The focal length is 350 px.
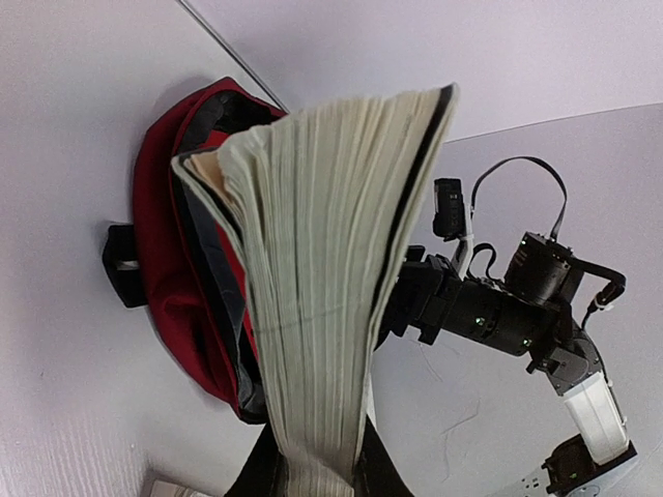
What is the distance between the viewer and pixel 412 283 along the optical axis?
0.949ft

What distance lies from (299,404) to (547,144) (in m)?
0.88

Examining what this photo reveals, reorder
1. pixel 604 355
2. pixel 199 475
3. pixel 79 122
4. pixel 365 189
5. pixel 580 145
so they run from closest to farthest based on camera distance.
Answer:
pixel 365 189 → pixel 79 122 → pixel 199 475 → pixel 604 355 → pixel 580 145

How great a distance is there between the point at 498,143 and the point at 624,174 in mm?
329

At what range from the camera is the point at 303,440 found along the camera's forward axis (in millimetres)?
63

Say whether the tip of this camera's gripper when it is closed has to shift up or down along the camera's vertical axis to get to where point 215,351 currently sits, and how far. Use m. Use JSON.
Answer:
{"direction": "down", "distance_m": 0.028}

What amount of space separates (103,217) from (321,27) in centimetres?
39.5

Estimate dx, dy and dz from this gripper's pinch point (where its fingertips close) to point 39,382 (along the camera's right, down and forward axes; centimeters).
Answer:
(-14.9, 2.2, 4.0)

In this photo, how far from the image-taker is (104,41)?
21.1cm

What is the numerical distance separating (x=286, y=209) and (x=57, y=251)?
0.18 meters

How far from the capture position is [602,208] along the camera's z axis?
619 millimetres

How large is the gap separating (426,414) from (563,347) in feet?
1.59

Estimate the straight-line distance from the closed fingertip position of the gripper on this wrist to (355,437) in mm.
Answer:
34

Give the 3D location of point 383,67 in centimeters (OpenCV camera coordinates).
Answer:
(10.1, -28.8, 53.1)

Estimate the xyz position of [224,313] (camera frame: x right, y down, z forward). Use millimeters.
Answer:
(-66, 48, 228)

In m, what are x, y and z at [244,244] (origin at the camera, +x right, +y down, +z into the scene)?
(-0.014, 0.001, 0.062)

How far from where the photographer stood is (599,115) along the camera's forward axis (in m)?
0.65

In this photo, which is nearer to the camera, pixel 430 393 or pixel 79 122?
pixel 79 122

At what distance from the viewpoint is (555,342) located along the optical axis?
0.28 meters

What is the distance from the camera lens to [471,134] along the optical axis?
0.76 meters

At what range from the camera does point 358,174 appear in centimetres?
6.1

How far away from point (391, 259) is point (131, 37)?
0.31 m

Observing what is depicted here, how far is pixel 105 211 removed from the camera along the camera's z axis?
0.669 feet

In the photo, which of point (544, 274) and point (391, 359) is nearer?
point (544, 274)

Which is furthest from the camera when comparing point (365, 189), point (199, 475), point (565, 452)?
point (565, 452)

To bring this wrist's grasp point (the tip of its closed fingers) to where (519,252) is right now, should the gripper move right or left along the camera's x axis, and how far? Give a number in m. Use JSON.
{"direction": "right", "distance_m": 0.184}

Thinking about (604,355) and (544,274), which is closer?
(544,274)
